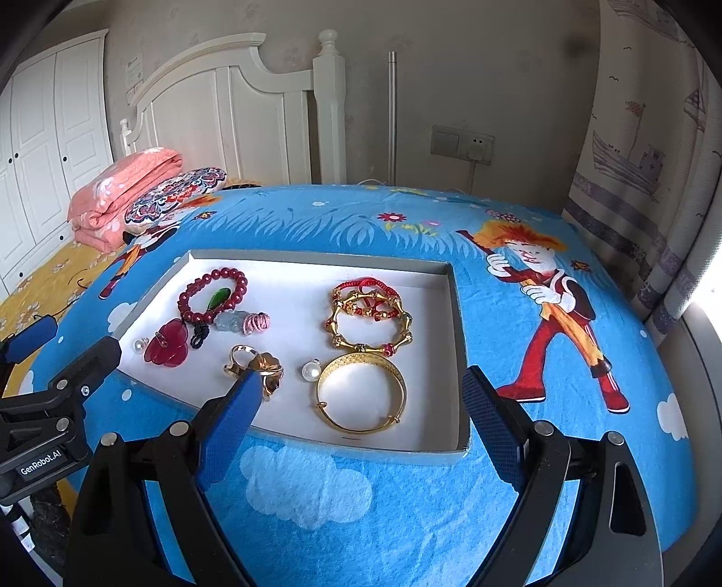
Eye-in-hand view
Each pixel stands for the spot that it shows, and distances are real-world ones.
- how far away is point (555, 472) from point (280, 490)
Tell me briefly.
- Somewhere around 5.9 inches.
- Please compare point (555, 472) and point (420, 311) and say which is nearer to the camera. Answer in a sentence.
- Point (555, 472) is closer to the camera.
- In this image, is point (280, 490) over 3 inches away from the camera?
- yes
- Which of these two is further from the camera: point (455, 223), point (543, 99)? Answer in a sentence.
- That would be point (543, 99).
- In this picture, how far from the camera is point (474, 330)? Tell me briefly.
- Depth: 9.0 inches.
- Could you check if point (164, 349) is closer to the camera than 5 inches?
- no
- Calculate the distance from point (474, 330) to point (543, 99). Tell me briefly.
- Around 28.6 inches.
